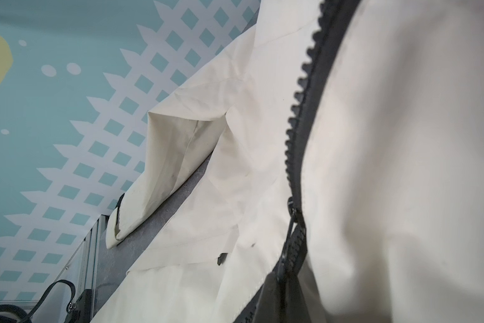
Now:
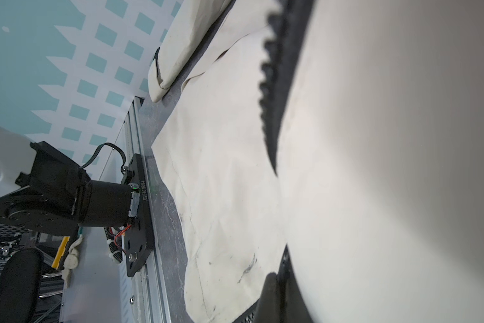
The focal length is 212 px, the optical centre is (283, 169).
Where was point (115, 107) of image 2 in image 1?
[79, 226]
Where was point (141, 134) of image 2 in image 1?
[98, 264]
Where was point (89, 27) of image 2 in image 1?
[69, 166]
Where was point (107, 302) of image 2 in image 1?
out of view
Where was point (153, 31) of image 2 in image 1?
[129, 163]
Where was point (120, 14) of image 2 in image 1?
[100, 155]
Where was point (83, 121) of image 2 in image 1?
[41, 242]
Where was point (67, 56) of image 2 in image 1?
[42, 188]
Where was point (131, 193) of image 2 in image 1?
out of view
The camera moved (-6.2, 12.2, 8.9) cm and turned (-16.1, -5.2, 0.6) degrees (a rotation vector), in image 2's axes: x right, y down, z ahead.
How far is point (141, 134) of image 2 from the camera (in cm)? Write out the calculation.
Same point in image 1: (98, 264)
Lens distortion: small, but non-square pixels can throw off triangulation
Depth by eye ≈ 42.3 cm
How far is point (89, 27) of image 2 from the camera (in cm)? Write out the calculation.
Same point in image 1: (69, 166)
Lens distortion: small, but non-square pixels can throw off triangulation
Depth by eye ≈ 42.2 cm
